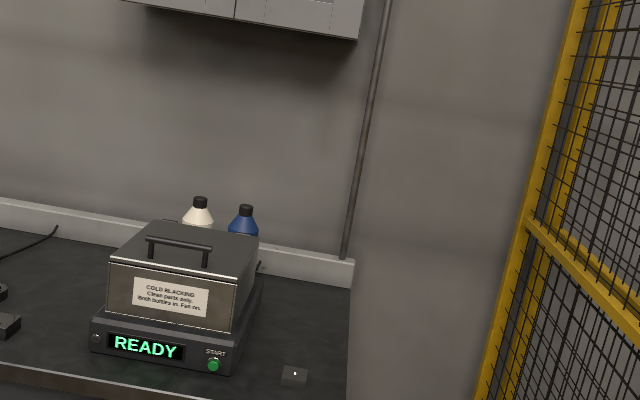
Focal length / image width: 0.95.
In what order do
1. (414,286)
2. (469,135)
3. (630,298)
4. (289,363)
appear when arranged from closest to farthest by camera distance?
(630,298), (289,363), (469,135), (414,286)

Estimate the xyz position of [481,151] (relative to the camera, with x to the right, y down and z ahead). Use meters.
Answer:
(0.453, -0.136, 1.716)

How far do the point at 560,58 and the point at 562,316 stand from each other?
754mm

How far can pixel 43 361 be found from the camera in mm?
1179

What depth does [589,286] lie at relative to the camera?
1216mm

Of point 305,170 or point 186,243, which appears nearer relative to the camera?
point 186,243

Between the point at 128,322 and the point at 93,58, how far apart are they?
85.8 centimetres

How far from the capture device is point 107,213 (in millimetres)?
1833

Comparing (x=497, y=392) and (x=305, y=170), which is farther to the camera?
(x=497, y=392)

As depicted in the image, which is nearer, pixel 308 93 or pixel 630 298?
pixel 630 298

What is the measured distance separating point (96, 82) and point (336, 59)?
685 millimetres

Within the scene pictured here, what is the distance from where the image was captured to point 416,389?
1.91 m

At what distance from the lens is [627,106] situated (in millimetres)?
1661

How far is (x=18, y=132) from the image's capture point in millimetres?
1790

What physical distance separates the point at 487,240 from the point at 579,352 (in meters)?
0.46

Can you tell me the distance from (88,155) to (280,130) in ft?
1.88

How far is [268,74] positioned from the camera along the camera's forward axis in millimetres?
1702

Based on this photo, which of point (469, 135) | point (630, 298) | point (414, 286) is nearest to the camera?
point (630, 298)

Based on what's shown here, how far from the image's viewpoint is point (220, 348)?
1206mm

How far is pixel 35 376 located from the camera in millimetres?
1156

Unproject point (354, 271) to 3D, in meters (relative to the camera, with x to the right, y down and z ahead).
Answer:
(0.103, 0.213, 1.827)

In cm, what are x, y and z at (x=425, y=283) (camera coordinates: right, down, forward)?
(31.4, 24.9, 182.2)

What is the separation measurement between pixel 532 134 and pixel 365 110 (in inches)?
18.53
